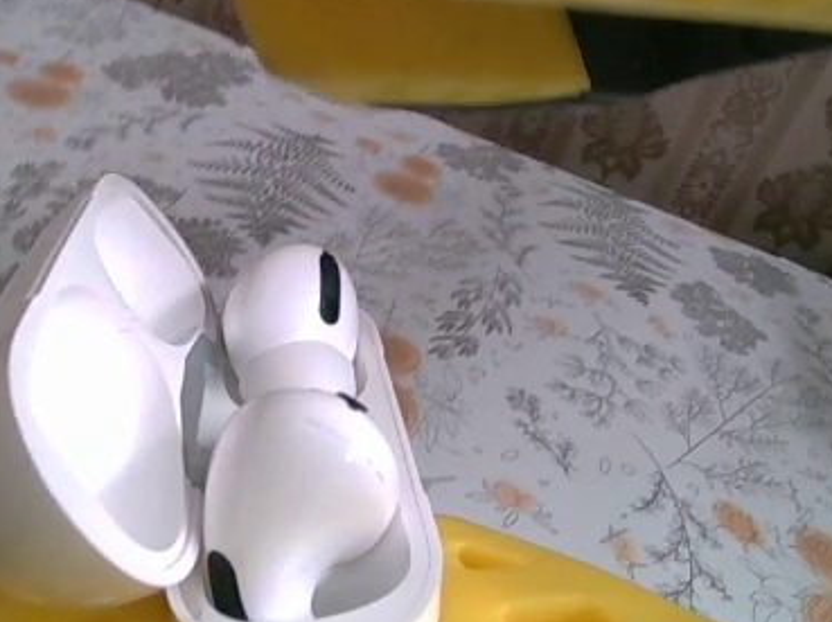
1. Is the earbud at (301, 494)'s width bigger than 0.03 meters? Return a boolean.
False
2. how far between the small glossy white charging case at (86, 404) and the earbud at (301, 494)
They're about 0.017 meters apart.
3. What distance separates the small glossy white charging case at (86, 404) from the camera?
The camera is 0.065 meters from the small glossy white charging case at (86, 404).
